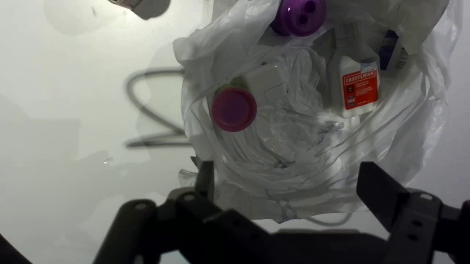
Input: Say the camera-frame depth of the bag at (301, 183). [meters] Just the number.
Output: 0.372
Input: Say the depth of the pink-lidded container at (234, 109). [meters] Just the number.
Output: 0.294
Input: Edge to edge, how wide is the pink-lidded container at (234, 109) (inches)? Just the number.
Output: 2.0
